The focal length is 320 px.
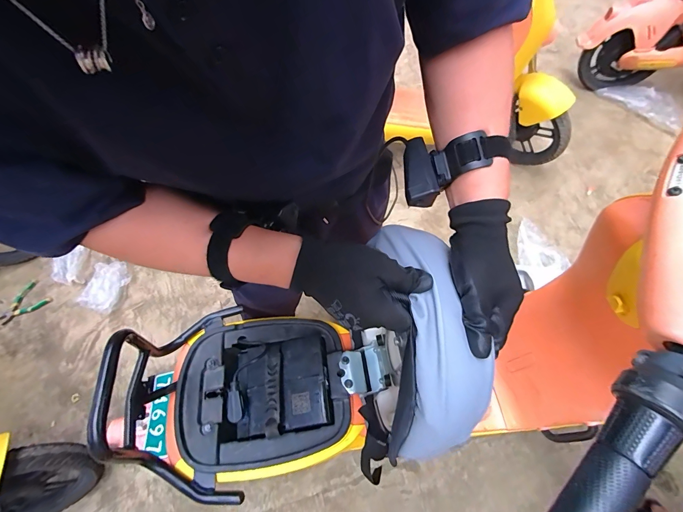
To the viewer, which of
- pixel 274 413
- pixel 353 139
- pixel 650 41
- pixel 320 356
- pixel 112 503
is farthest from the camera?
pixel 650 41

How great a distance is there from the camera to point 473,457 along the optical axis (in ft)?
3.558

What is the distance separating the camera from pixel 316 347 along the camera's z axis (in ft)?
2.022

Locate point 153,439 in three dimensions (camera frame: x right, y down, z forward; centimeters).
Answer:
(-38.0, 37.2, 64.2)

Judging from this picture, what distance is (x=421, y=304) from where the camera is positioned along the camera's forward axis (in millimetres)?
307

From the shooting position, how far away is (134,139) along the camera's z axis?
208mm

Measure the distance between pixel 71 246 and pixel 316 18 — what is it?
27.8 cm

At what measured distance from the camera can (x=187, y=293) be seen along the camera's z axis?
1.374m

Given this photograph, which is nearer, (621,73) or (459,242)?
(459,242)

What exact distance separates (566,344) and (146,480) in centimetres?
136.3

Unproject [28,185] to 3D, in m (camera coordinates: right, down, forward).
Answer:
(-0.211, -0.048, 0.214)

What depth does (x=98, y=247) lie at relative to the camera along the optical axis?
29.9 centimetres

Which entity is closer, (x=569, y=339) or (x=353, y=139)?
(x=353, y=139)

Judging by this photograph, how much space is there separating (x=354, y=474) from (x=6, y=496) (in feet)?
3.170

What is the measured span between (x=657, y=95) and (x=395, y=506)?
242.0cm

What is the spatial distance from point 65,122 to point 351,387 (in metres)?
0.541

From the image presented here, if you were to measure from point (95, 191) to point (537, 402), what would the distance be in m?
0.962

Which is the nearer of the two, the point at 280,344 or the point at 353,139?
the point at 353,139

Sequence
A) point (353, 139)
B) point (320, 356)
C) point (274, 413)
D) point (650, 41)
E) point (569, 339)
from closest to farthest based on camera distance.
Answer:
point (353, 139) → point (274, 413) → point (320, 356) → point (569, 339) → point (650, 41)

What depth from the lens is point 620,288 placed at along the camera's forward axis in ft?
1.517

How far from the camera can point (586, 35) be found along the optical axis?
166.7 cm

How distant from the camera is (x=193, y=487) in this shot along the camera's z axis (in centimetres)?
50.6

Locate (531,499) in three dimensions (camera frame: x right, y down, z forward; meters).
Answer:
(0.608, 0.778, 1.014)
